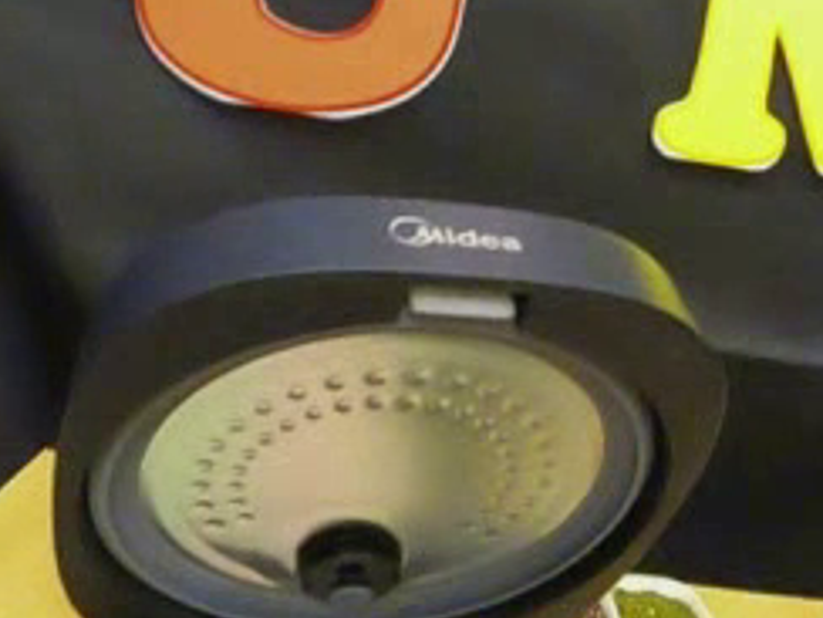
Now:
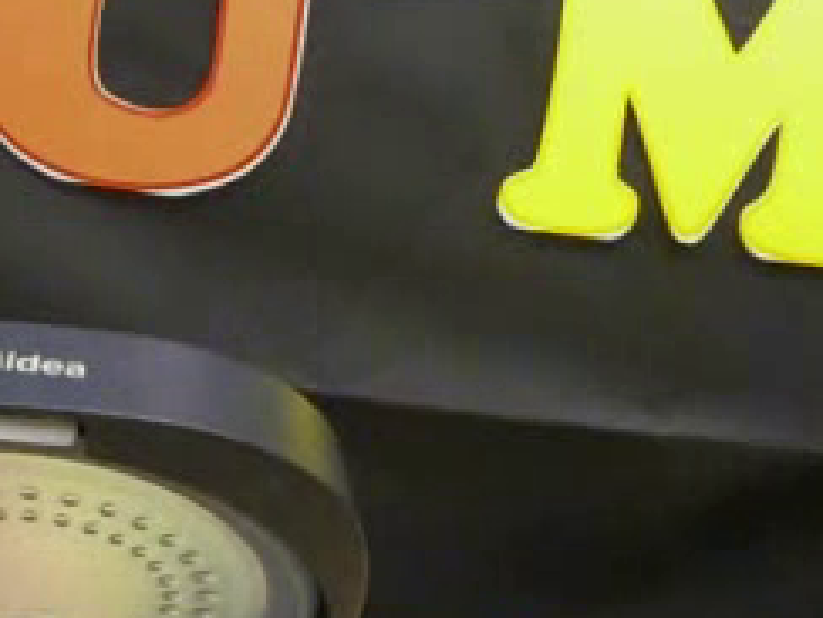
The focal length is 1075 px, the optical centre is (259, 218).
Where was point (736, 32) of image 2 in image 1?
out of view
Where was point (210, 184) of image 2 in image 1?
[376, 106]
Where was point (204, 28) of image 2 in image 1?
out of view
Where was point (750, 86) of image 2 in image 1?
out of view
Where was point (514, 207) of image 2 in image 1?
[668, 137]
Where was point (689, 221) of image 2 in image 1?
out of view
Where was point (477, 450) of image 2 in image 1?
hidden
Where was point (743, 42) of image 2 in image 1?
out of view
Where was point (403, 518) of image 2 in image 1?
hidden
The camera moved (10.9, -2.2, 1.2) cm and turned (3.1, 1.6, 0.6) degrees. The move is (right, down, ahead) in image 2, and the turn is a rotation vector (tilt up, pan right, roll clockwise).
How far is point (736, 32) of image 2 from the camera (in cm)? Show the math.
Match in image 1: out of view, so can't triangulate
Estimated depth ≈ 77.2 cm
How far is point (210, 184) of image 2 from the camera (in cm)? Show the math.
Match in image 1: (376, 106)
Lens distortion: too large to triangulate
Estimated depth ≈ 85.1 cm
